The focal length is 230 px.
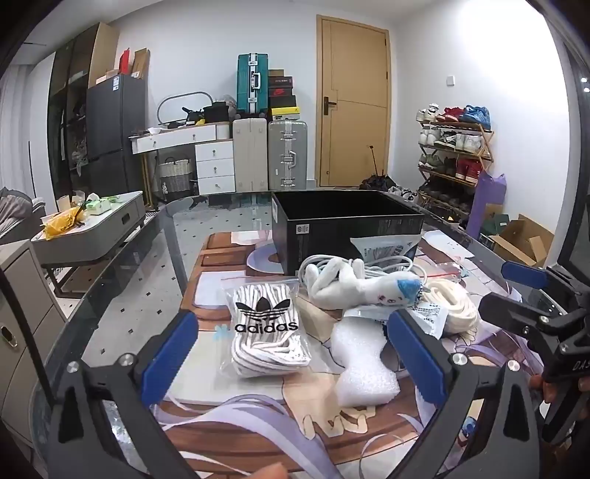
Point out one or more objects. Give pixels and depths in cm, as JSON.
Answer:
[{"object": "plush toy", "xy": [363, 284], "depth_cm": 16.0}, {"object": "black box", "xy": [347, 225], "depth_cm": 22.6}]

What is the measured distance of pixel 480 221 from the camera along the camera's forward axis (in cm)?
108.5

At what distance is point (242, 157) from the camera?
1.825 m

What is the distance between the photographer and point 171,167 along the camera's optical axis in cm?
178.2

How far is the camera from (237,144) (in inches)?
69.41

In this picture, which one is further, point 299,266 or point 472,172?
point 472,172

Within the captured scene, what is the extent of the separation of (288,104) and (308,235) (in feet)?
6.518

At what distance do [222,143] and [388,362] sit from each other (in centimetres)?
199.1

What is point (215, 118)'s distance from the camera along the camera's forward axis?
1.677 m

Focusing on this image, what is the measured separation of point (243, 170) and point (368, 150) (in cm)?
150.1

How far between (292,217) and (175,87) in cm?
243.8

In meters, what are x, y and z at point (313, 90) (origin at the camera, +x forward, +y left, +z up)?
(2.014, -0.218, 1.653)

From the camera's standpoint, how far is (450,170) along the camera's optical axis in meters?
1.361

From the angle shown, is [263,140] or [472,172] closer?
[472,172]

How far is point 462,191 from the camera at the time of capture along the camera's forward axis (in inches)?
54.44

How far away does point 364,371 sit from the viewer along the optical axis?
123mm

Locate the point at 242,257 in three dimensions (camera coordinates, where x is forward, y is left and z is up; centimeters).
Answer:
(29.4, 6.8, -1.6)

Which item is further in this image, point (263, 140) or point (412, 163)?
point (412, 163)
